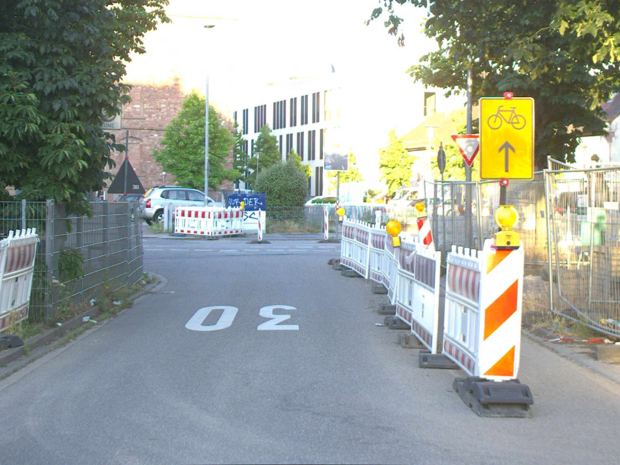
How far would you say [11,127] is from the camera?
15406 mm

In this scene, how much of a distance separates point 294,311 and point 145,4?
11.7m

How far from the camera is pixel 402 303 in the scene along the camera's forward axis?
19114 mm

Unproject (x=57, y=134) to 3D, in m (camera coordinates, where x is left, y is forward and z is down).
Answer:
(3.03, 15.89, -1.17)

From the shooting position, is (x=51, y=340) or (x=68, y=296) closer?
(x=51, y=340)

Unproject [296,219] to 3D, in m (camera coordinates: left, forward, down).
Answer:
(0.57, 55.14, -0.52)

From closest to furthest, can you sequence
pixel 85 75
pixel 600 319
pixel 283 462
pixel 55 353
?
1. pixel 283 462
2. pixel 55 353
3. pixel 600 319
4. pixel 85 75

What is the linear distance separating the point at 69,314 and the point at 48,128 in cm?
228

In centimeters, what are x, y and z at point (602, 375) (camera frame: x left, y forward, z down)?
(-278, 1266, 135)

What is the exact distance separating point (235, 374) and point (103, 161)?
591cm

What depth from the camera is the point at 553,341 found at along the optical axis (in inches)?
617

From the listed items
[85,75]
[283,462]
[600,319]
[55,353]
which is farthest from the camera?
[85,75]

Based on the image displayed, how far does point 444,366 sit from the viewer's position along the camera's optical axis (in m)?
12.6

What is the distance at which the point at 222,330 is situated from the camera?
16.0 meters

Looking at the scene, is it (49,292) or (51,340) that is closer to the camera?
(51,340)

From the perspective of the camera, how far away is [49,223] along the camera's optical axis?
15499mm

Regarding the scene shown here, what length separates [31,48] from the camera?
15930 millimetres

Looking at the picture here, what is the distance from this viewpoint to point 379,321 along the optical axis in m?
17.2

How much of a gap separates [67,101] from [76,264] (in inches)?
78.0

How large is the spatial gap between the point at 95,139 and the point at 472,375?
6.93 metres

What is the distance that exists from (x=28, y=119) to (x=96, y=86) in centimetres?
125

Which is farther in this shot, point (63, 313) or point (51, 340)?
point (63, 313)

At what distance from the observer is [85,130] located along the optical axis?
16607 mm
